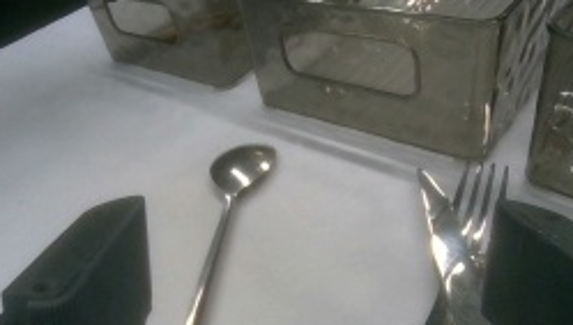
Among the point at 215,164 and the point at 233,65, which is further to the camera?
the point at 233,65

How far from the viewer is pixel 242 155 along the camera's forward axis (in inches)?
11.64

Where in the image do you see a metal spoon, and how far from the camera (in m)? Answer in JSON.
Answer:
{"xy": [215, 252], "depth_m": 0.238}

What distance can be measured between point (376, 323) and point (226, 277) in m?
0.07

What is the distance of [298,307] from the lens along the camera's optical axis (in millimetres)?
208

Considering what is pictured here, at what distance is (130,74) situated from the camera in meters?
0.41

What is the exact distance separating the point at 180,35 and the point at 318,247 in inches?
7.84

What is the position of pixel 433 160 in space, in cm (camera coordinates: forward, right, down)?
(26.6, 7.7, -0.1)

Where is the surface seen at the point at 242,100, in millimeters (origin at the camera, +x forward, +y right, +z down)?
(349, -30, -42)

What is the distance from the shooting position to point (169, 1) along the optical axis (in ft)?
1.12

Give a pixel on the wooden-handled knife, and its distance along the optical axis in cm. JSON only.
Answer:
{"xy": [449, 263], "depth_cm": 20.6}

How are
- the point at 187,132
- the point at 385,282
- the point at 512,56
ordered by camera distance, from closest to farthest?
1. the point at 385,282
2. the point at 512,56
3. the point at 187,132

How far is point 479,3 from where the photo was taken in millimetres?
394

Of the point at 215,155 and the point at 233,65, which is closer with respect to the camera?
the point at 215,155

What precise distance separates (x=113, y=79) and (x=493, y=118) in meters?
0.30

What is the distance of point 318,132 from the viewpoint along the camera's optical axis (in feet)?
0.99

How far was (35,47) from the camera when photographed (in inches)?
19.71

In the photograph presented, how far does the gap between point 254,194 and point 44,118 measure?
20.9 cm

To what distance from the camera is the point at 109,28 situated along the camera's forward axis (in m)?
0.41
